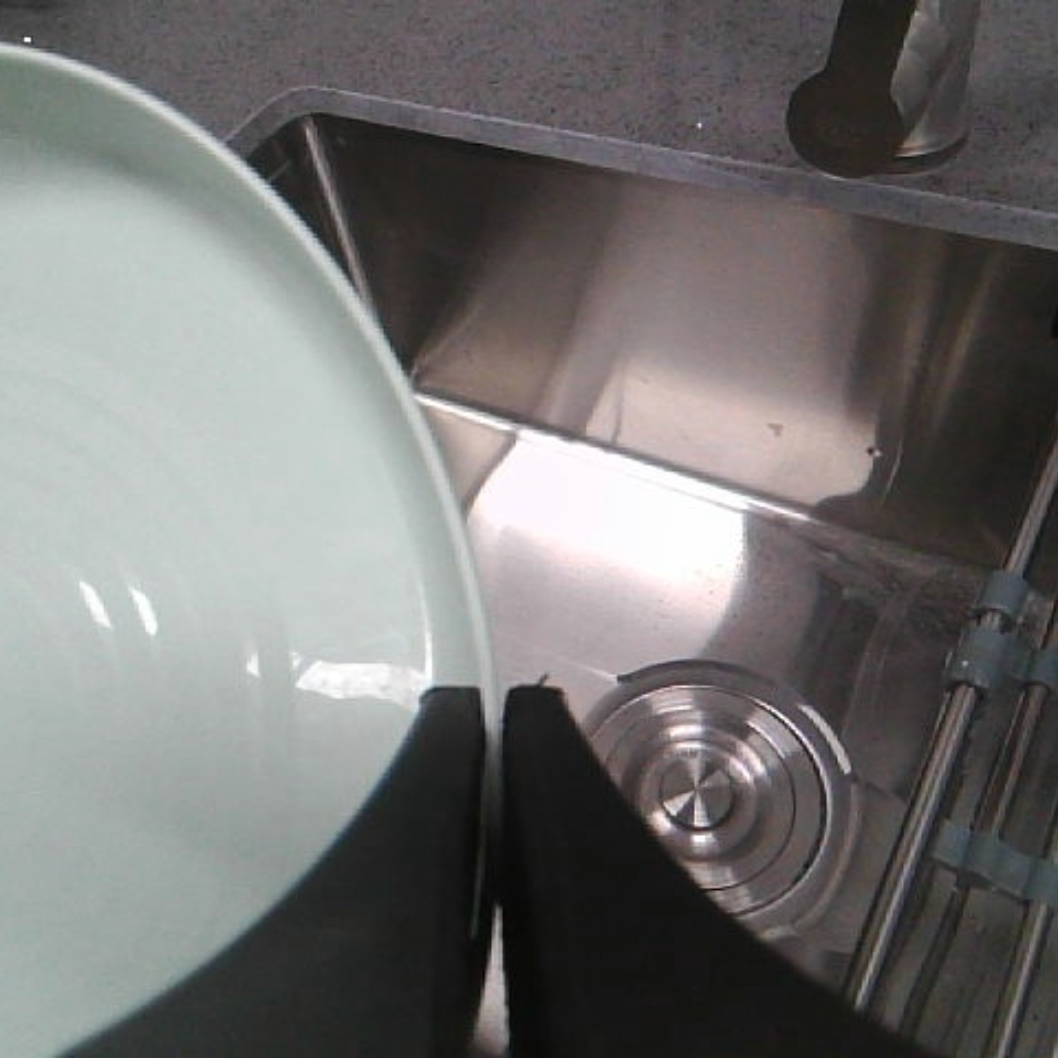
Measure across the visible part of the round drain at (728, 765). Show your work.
True size ≈ 13.0 cm
Edges: (644, 668), (836, 890)
Apparent size = √((836 - 644)² + (890 - 668)²) = 294 px
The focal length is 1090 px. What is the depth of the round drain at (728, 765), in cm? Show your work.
Depth = focal length × true size / apparent size = 1090 × 13.0 / 294 = 48.2 cm
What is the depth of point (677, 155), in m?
0.466
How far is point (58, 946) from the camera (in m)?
0.151
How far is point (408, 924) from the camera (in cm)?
7.2
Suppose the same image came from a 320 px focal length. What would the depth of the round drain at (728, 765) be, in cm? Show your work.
Depth = focal length × true size / apparent size = 320 × 13.0 / 294 = 14.1 cm
